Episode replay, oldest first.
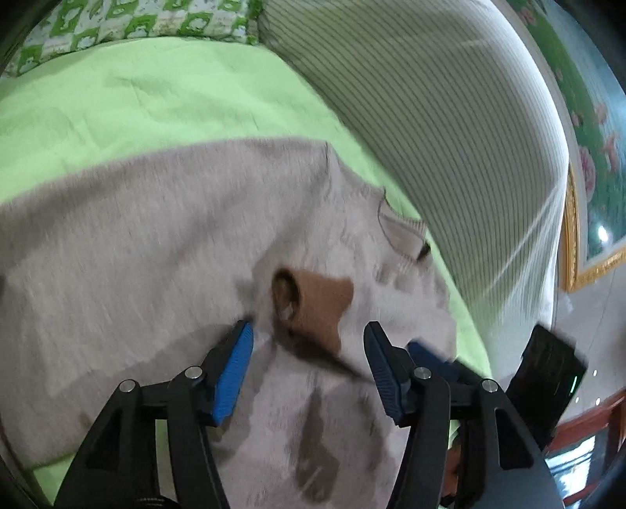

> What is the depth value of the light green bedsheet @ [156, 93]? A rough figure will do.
13 cm
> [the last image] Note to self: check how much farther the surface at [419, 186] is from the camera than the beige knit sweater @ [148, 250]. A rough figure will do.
19 cm
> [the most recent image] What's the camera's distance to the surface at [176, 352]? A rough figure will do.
12 cm
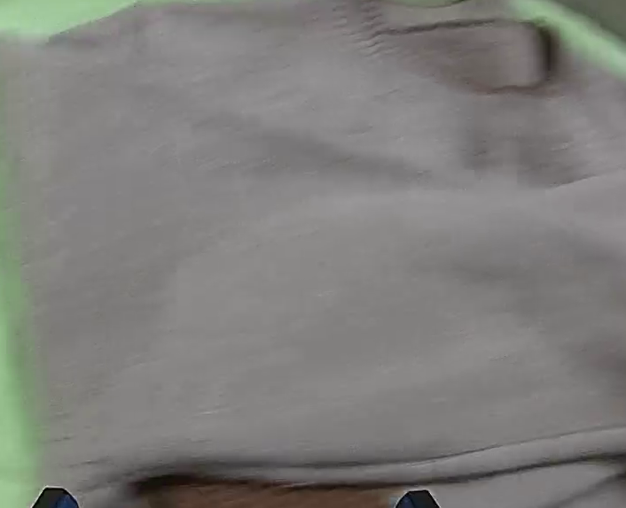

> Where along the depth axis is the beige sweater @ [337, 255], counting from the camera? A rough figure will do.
19 cm
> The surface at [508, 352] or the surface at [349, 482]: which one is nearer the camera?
The surface at [349, 482]
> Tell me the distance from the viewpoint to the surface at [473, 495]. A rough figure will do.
18 cm
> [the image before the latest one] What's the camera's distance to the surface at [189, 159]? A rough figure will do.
15 cm
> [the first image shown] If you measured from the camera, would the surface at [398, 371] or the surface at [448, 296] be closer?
The surface at [398, 371]
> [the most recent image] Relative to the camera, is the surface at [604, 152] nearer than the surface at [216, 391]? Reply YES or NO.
NO
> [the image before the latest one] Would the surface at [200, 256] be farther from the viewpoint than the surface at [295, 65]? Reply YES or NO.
NO
